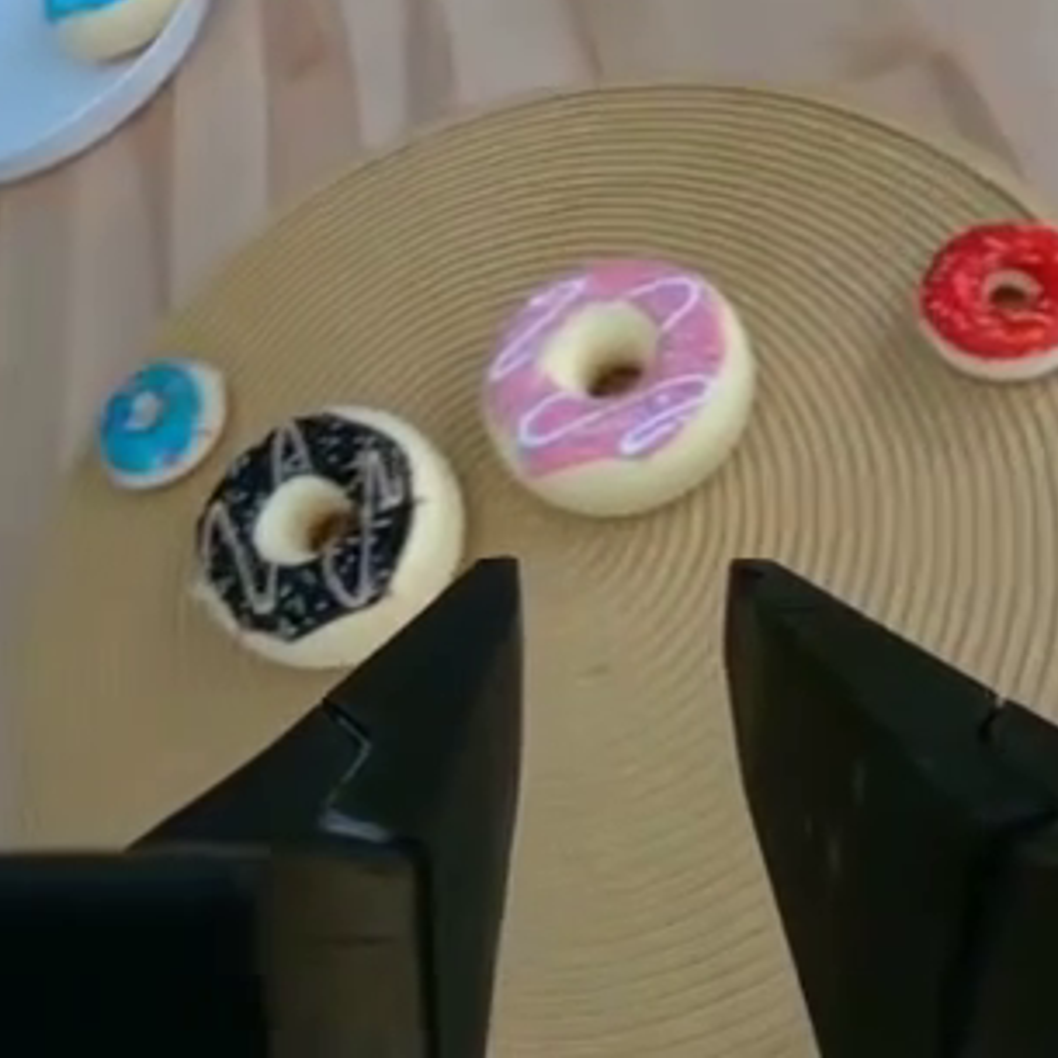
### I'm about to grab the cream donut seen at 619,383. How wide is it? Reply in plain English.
Roughly 79 mm.

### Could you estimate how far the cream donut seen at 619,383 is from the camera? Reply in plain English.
352 mm or so.

